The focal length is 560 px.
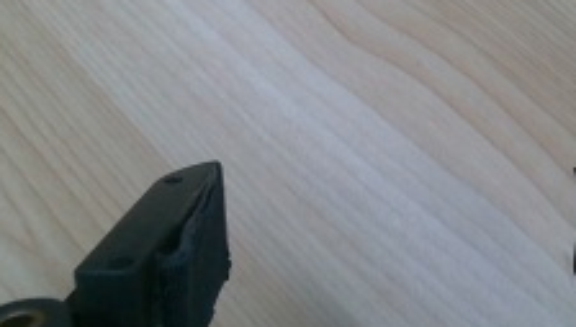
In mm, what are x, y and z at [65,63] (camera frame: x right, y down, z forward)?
(-62, -28, 165)

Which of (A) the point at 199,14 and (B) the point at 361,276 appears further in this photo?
(A) the point at 199,14

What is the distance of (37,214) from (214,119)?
0.167ft

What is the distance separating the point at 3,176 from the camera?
150 mm

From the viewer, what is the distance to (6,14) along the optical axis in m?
0.169

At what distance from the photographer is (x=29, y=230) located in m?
0.146

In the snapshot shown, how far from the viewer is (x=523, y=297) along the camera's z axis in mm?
152

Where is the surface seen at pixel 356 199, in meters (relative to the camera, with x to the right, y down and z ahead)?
(0.020, 0.010, 0.158)

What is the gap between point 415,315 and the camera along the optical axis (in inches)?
5.81

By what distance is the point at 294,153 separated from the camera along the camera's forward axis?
0.530 ft

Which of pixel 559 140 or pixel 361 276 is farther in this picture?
pixel 559 140

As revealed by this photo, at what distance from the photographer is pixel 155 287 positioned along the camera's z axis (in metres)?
0.072

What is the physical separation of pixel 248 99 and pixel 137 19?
0.042 meters

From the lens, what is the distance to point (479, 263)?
0.155 metres

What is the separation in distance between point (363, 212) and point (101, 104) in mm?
78

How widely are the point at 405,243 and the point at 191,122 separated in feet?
0.226

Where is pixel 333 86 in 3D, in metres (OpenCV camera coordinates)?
(0.014, -0.024, 0.171)

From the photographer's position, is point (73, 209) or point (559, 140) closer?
point (73, 209)

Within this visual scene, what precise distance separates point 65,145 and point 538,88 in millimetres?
147

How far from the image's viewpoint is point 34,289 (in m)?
0.141

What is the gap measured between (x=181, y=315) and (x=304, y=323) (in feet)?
0.237
